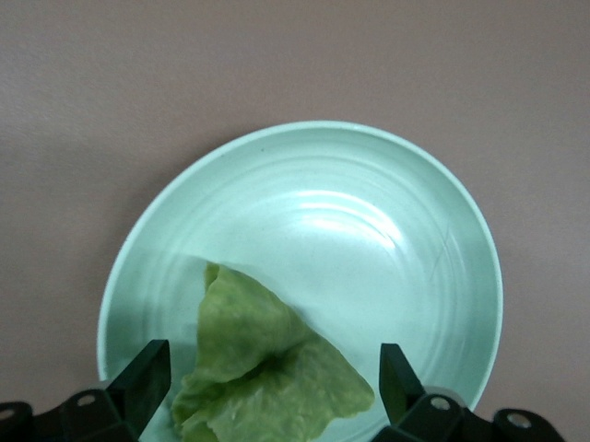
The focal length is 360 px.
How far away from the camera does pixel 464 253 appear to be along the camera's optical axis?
0.639 feet

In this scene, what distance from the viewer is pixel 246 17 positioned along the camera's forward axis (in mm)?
169

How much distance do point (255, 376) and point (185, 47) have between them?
152mm

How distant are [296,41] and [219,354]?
150 millimetres

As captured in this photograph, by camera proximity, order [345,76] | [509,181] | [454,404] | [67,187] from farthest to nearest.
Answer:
[509,181]
[345,76]
[67,187]
[454,404]

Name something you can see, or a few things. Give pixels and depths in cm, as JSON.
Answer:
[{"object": "lettuce", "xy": [268, 369], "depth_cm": 15.8}]

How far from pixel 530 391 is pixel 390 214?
0.554ft

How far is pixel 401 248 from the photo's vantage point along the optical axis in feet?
0.63

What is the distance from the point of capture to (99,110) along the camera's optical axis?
0.521ft

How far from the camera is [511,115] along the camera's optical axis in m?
0.21

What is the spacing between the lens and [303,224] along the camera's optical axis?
7.02 inches

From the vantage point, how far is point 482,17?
19.9 cm

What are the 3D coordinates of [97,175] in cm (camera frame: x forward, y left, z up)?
(16.2, 9.1, 2.3)

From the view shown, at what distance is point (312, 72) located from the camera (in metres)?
0.18

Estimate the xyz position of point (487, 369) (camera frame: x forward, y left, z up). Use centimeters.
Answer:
(19.7, -10.5, -8.0)

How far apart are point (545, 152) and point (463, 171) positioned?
0.198 ft

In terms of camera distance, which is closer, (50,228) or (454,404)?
(454,404)

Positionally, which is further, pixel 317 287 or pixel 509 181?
pixel 509 181
